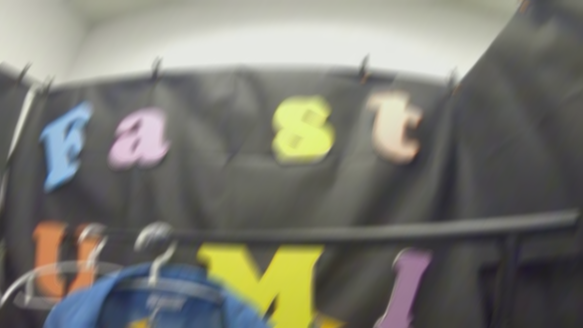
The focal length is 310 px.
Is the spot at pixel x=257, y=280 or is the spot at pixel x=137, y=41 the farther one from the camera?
The spot at pixel x=137, y=41.
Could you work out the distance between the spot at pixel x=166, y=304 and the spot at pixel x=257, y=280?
18.0 inches.
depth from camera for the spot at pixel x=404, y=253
34.4 inches.
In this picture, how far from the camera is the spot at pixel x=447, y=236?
8.1 inches.
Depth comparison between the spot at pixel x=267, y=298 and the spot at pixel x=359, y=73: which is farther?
The spot at pixel x=359, y=73.
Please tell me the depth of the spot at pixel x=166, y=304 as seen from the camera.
13.9 inches.
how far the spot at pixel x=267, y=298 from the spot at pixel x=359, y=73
41.6 inches.
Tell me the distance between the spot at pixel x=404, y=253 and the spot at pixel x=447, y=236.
29.7 inches.
